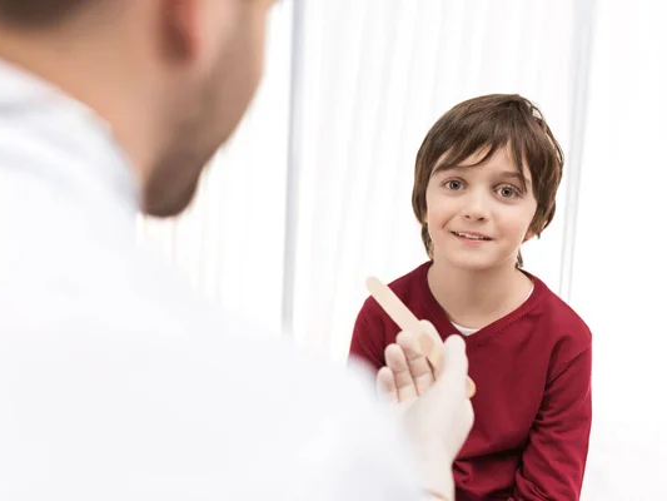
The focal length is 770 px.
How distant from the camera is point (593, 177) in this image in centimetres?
180

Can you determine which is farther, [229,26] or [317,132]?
[317,132]

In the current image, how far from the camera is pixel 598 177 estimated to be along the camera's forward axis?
1797 millimetres

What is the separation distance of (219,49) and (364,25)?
1.69 meters

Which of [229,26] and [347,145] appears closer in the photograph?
[229,26]

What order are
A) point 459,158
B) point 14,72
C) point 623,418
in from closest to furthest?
point 14,72, point 459,158, point 623,418

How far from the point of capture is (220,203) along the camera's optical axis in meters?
2.07

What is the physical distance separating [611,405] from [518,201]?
0.96 meters

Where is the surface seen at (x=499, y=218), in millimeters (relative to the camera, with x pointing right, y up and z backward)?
(212, 41, -986)

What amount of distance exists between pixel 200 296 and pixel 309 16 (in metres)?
1.79

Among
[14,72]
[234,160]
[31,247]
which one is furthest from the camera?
[234,160]

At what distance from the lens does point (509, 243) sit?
1.01 m

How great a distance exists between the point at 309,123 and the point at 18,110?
1769 mm

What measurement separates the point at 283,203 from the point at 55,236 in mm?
1827

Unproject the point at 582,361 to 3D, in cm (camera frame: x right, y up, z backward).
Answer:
(32, -14, -101)

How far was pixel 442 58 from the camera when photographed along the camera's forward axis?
6.14 feet

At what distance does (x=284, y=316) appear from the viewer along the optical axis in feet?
6.86

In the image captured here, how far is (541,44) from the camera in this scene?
1806 millimetres

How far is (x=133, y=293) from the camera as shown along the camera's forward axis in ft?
0.70

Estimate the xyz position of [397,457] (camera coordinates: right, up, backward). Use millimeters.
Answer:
(20, -65, -242)

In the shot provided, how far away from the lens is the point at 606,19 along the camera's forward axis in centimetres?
177

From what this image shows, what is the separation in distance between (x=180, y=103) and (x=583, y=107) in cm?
166
